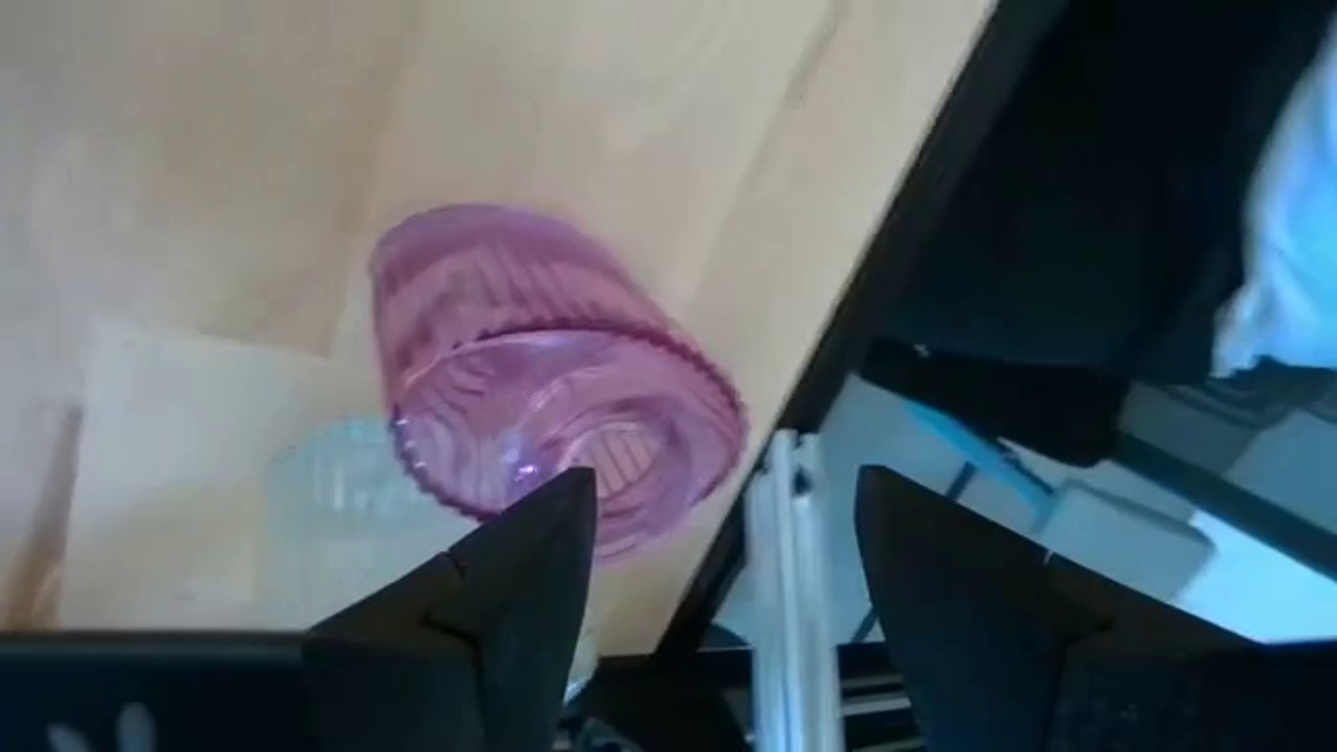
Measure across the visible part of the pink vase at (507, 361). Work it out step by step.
Real size ≈ 9.1 cm
Endpoints: (386, 233), (668, 530)
Apparent size = √((668 - 386)² + (530 - 233)²) = 410 px
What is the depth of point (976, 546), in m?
0.08
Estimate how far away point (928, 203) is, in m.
0.21
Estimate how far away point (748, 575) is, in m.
0.23
